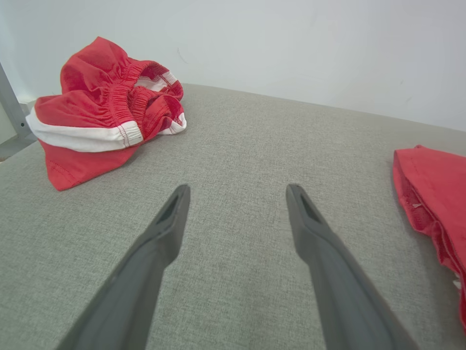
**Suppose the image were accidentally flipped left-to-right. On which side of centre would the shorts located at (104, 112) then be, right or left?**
Right.

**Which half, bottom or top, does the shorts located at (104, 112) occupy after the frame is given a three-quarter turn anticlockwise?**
Top.

